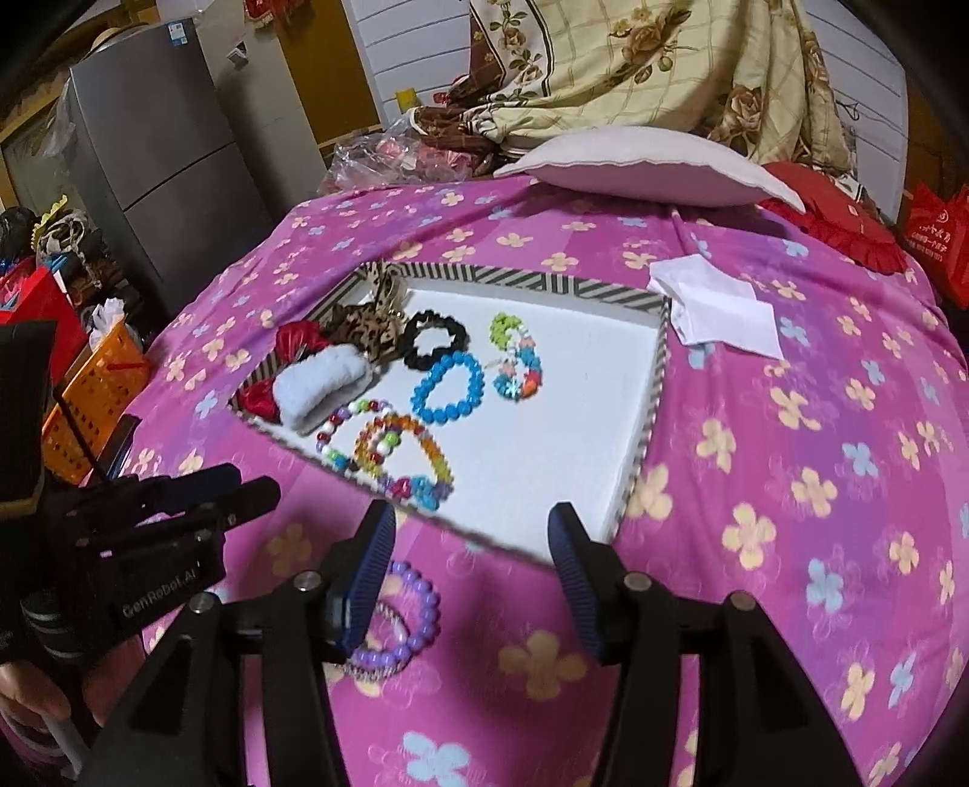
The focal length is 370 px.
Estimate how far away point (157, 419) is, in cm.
37.9
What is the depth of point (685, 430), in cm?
22.5
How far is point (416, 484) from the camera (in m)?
0.227
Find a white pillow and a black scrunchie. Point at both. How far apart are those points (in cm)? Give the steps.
White pillow: pixel (641, 162), depth ~ 34.8 cm
Black scrunchie: pixel (422, 321), depth ~ 33.9 cm
Gap across the image ~ 34.6 cm
Depth gap = 34.8 - 33.9 = 0.9 cm
Total distance = sqrt(gap across the image**2 + depth gap**2) = sqrt(34.6**2 + 0.9**2) = 34.6 cm
